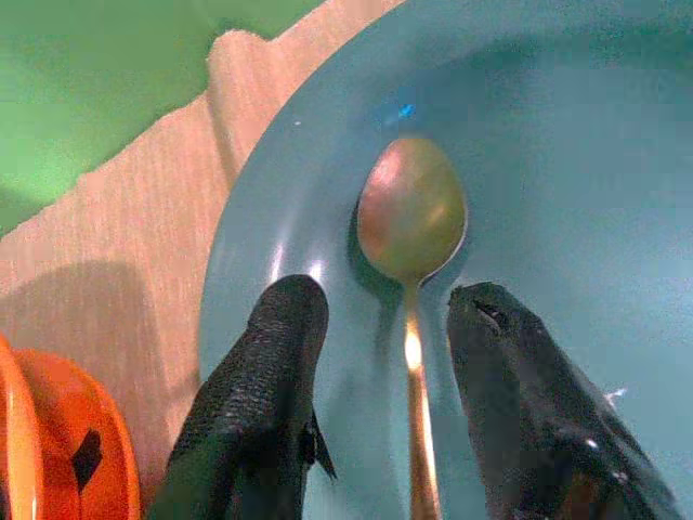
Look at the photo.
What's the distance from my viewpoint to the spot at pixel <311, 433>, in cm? The camera is 7.4 cm from the spot at pixel <311, 433>.
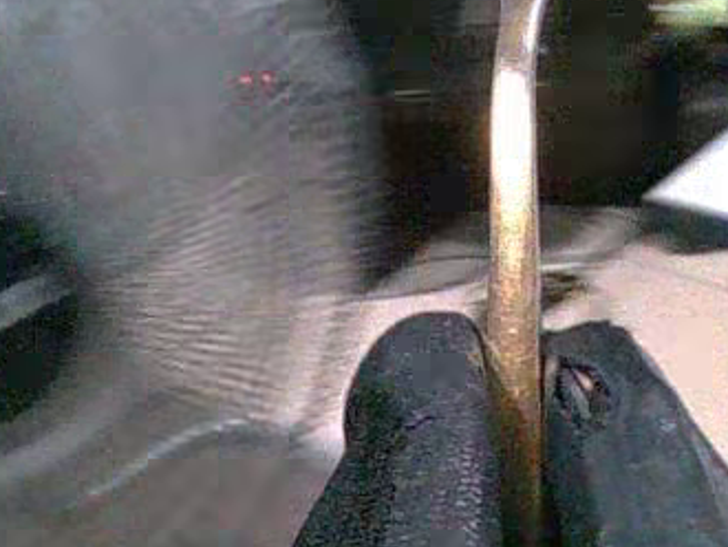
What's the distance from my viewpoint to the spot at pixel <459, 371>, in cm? The camera is 8.0 cm from the spot at pixel <459, 371>.
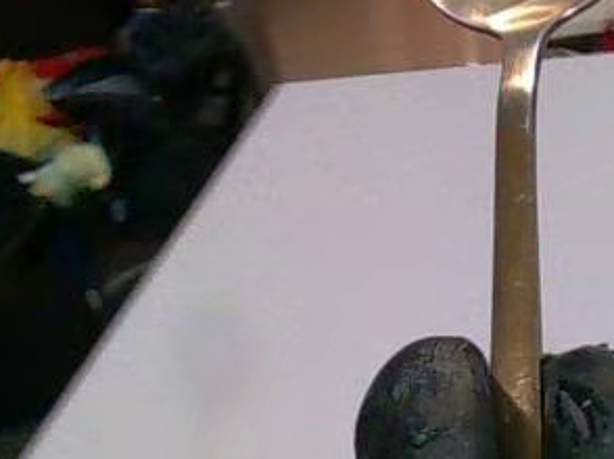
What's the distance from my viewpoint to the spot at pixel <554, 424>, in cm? The camera is 7.9 cm from the spot at pixel <554, 424>.
